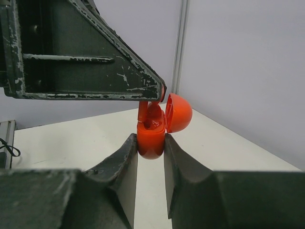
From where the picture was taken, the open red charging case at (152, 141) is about 4.8 in away.
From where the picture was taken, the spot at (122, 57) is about 4.3 in away.
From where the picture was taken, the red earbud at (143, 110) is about 5.0 in away.
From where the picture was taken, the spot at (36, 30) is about 4.1 in away.
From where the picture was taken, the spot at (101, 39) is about 4.2 in away.
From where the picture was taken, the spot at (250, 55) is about 24.4 in away.
